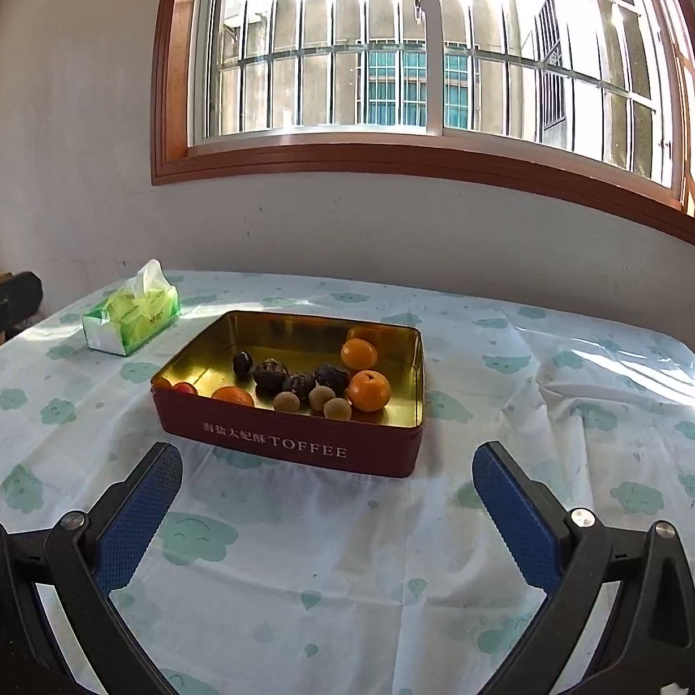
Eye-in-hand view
Operator: If a plate must go to the right of both the green plastic tissue pack and the orange @ column 369, row 389 in the image, which one must it go beside, the orange @ column 369, row 389 or the green plastic tissue pack?
Robot: the orange
Operator: Would the green plastic tissue pack take up less room on the table than the orange @ column 369, row 389?
Robot: no
Operator: To drag the green plastic tissue pack away from the orange @ column 369, row 389, should I pull it rightward in the picture?
Robot: no
Operator: If held right in front of the wrist camera, which would block more of the view, the orange @ column 369, row 389 or the green plastic tissue pack?
Robot: the green plastic tissue pack
